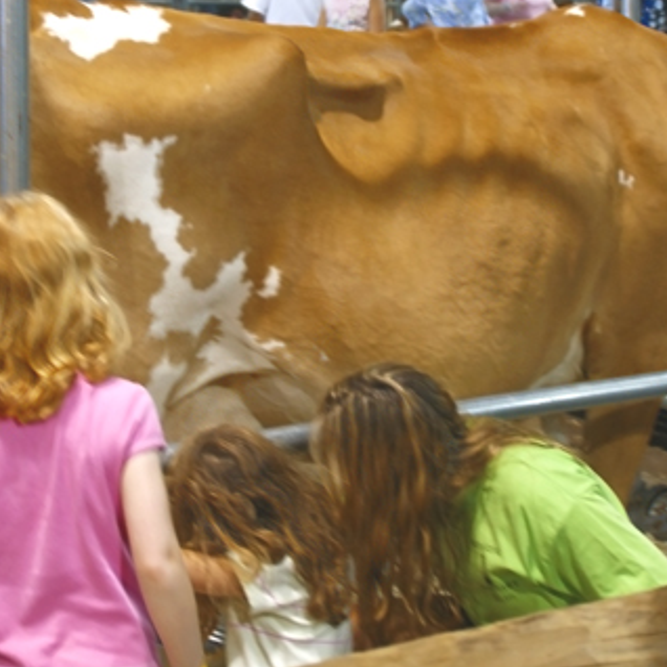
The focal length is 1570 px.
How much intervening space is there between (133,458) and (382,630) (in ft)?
2.26

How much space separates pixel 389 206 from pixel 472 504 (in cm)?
103

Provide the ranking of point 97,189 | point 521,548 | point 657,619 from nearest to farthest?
1. point 657,619
2. point 521,548
3. point 97,189

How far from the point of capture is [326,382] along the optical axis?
3.55 m

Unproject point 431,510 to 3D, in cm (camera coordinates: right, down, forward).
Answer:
(17, 30, 271)

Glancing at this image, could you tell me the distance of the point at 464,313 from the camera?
3.69m

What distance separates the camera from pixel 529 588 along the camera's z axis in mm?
2749

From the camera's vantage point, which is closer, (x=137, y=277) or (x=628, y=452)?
(x=137, y=277)

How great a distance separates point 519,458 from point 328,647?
0.47m

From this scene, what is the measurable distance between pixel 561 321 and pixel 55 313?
6.13ft

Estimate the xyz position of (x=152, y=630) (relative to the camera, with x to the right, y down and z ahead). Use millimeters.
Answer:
(-288, 471, 2517)

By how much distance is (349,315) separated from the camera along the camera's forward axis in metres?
3.53

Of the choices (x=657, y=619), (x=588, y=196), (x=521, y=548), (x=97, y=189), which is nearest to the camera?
(x=657, y=619)

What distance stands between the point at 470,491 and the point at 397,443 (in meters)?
0.20

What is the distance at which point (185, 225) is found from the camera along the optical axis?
3.30 m

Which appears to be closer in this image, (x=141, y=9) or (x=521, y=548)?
(x=521, y=548)

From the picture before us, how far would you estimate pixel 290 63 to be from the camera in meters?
3.40

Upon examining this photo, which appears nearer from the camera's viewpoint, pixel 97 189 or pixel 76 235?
pixel 76 235

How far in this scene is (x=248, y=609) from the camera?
2682mm

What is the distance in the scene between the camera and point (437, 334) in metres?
3.66

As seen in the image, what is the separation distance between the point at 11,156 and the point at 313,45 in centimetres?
107

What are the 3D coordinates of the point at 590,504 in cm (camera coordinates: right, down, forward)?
(44, 29, 269)

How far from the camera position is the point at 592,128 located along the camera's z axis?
3.92m
